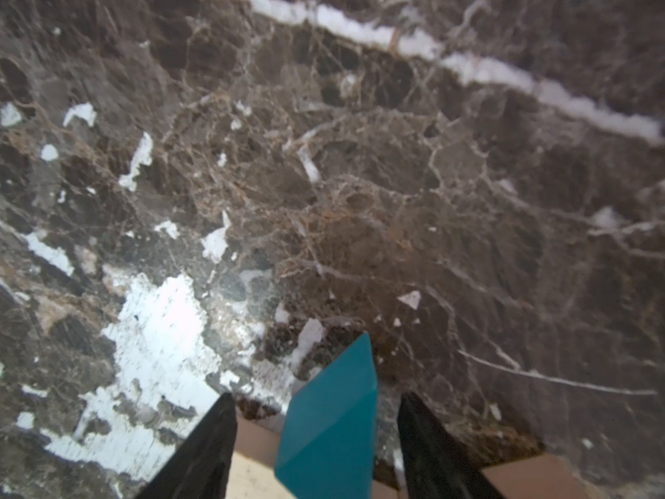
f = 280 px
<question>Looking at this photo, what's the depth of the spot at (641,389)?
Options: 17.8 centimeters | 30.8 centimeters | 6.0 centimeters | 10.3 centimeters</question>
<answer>10.3 centimeters</answer>
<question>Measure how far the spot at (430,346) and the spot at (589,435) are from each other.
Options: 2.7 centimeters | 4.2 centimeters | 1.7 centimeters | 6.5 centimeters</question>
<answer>6.5 centimeters</answer>
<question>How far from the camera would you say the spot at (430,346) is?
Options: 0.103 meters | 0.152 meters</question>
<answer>0.103 meters</answer>
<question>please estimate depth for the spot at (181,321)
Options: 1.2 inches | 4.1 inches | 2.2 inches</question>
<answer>4.1 inches</answer>
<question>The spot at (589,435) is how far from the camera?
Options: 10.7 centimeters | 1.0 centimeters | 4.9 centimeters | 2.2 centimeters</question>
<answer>10.7 centimeters</answer>
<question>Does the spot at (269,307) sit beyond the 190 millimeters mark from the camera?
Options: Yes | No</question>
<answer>No</answer>
